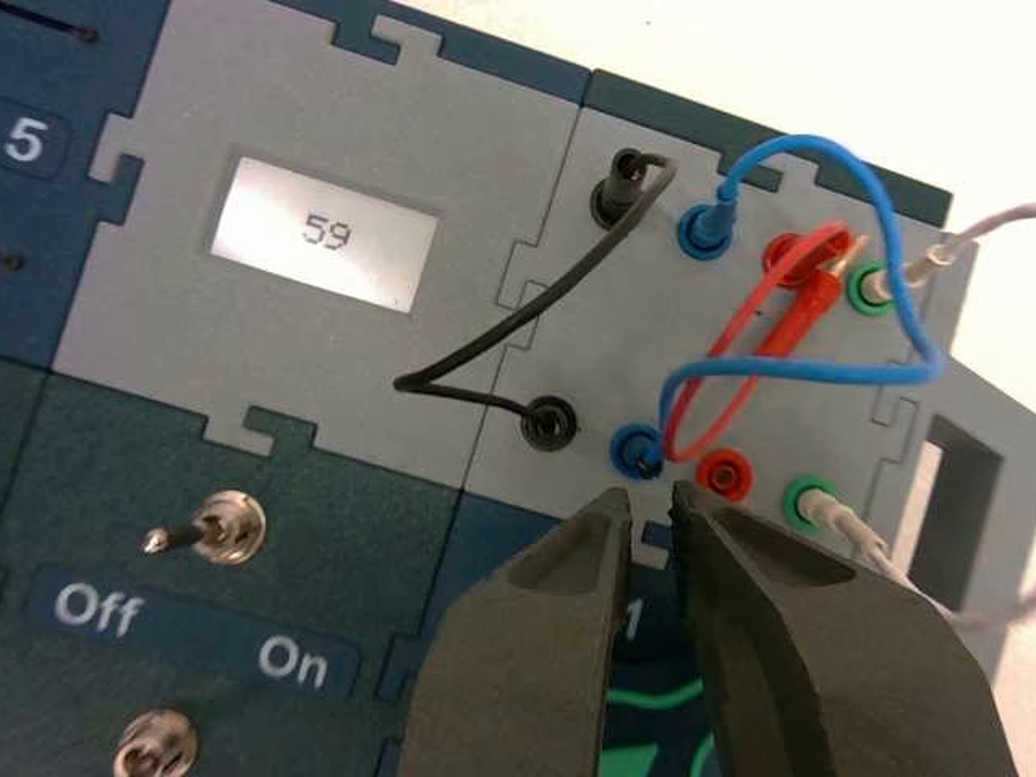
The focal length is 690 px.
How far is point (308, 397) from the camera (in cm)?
16.6
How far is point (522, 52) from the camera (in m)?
0.171
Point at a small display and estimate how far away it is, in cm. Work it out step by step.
Location: (308, 230)
Edges: (223, 203), (423, 266)
Apparent size = √((423 − 223)² + (266 − 203)²) = 210 px
True size ≈ 5.0 cm
Distance from the camera = focal length × true size ÷ apparent size = 690 × 5.0 ÷ 210 = 16.4 cm
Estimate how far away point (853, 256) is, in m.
0.175
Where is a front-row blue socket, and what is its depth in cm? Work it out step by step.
Location: (636, 444)
Edges: (631, 423), (640, 479)
Apparent size = √((640 − 631)² + (479 − 423)²) = 57 px
True size ≈ 1.4 cm
Distance from the camera = focal length × true size ÷ apparent size = 690 × 1.4 ÷ 57 = 16.9 cm
